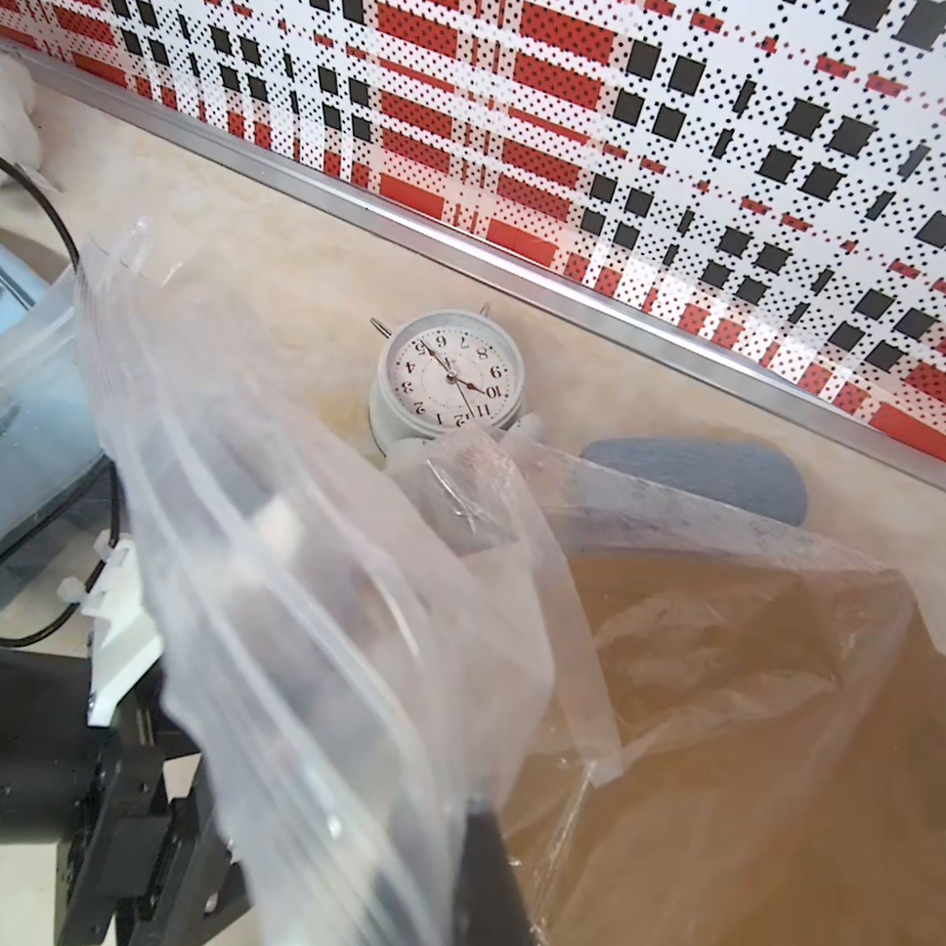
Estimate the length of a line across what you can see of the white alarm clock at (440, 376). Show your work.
Real size ≈ 11.3 cm
Edge pixels: (371, 392), (522, 358)
Size in pixels = sqrt((522 - 371)^2 + (392 - 358)^2) = 155 px
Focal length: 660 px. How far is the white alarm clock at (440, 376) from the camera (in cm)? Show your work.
Depth = focal length * real size / size in pixels = 660 * 11.3 / 155 = 48.1 cm
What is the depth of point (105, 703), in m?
0.215
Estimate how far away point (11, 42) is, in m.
0.712
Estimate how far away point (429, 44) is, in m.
0.499
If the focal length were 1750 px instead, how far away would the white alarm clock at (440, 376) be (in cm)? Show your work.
Depth = focal length * real size / size in pixels = 1750 * 11.3 / 155 = 127.6 cm
